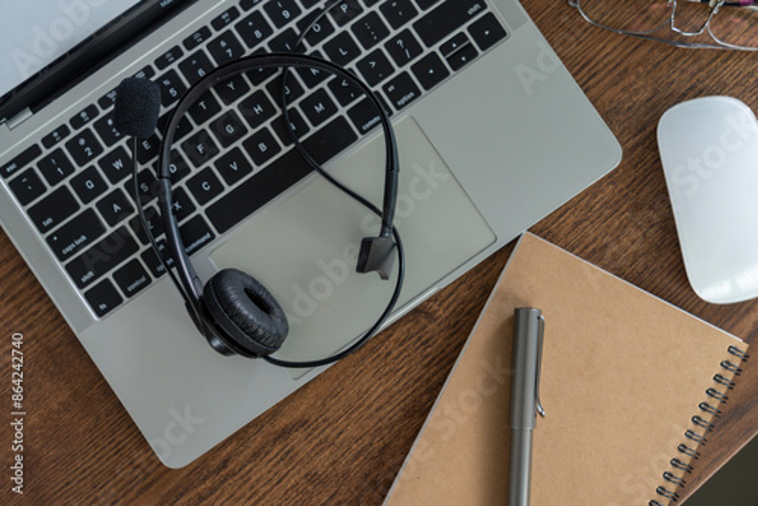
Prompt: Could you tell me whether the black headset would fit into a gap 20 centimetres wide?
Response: yes

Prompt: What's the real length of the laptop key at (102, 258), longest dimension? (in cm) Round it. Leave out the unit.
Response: 4

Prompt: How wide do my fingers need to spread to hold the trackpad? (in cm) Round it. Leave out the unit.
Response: 12

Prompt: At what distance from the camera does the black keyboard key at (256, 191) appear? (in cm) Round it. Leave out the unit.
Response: 52

